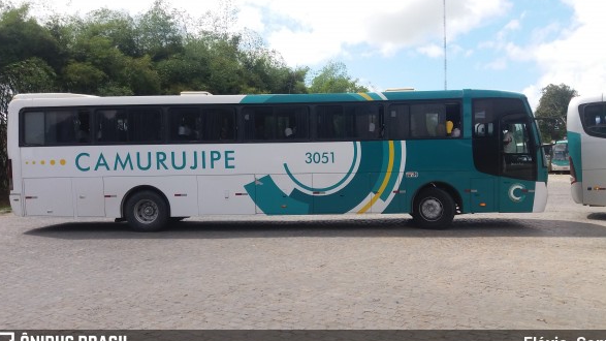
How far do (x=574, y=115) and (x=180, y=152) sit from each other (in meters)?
10.9

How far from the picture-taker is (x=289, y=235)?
486 inches

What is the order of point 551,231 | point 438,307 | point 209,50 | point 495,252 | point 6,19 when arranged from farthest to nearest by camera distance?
1. point 209,50
2. point 6,19
3. point 551,231
4. point 495,252
5. point 438,307

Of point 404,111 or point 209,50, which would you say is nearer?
point 404,111

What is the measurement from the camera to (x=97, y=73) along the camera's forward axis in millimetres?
22481

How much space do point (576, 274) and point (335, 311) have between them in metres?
4.05

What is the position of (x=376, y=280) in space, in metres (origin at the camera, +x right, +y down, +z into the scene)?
(1.04, 1.56, 7.55)

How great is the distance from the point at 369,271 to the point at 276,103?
232 inches

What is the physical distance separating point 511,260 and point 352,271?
279 centimetres

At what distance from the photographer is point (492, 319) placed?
224 inches

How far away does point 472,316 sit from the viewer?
5804 millimetres

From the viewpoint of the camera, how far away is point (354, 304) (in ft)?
20.8

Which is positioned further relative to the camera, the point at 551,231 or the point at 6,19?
the point at 6,19

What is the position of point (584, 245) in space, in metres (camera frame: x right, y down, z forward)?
(5.48, 1.46, 10.33)

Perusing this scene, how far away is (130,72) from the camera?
2459 centimetres

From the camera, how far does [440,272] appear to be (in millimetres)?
8047

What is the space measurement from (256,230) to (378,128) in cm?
389

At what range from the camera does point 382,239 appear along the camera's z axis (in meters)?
11.4

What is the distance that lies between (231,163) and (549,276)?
7518 millimetres

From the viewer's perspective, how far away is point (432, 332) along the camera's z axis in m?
5.32

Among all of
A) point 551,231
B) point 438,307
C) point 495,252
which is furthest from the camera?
point 551,231

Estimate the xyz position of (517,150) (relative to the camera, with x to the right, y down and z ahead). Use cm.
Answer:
(503, -47, 1247)
